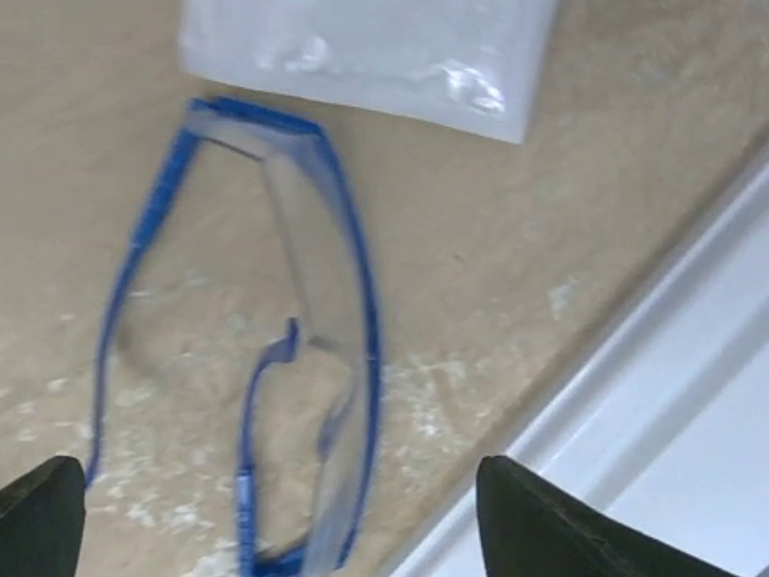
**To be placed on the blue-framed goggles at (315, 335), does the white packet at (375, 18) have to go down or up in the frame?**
down

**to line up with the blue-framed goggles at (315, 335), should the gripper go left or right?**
right

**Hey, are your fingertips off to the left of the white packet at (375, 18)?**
yes

